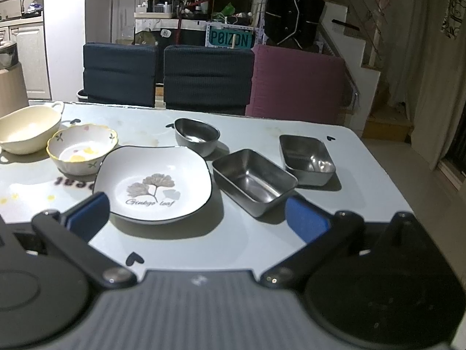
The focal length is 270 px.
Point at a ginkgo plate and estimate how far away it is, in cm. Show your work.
Position in the image: (148, 184)
Endpoints: (95, 184), (211, 185)
Span in pixels = sqrt((211 - 95)^2 + (185 - 184)^2) = 116 px
Physical span ≈ 19.3 cm
Depth = focal length * physical span / span in pixels = 270 * 19.3 / 116 = 44.9 cm
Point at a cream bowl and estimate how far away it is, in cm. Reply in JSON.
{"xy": [24, 131], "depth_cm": 57.9}
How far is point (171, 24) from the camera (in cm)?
207.2
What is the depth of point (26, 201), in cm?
39.3
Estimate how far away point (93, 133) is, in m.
0.559
